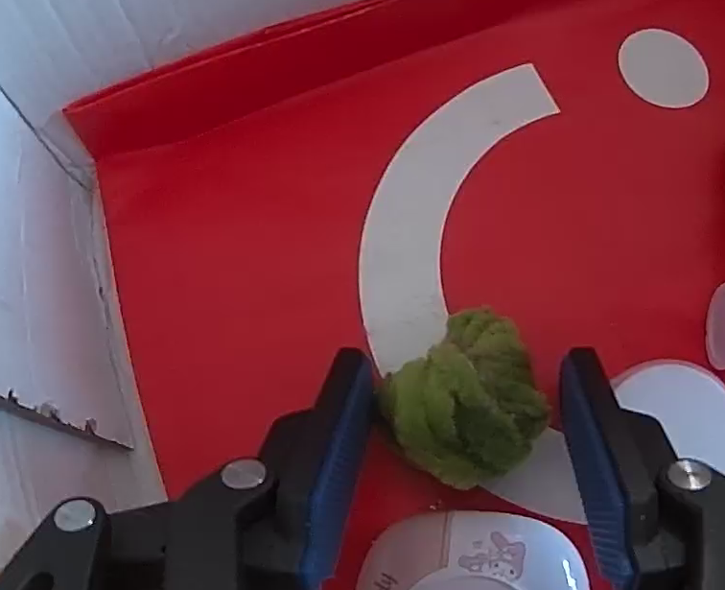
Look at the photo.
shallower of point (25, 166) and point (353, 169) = Point (25, 166).
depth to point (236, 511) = 3.1 in.
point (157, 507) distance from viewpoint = 3.4 in.
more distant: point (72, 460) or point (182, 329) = Point (182, 329).
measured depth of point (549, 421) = 5.1 in.
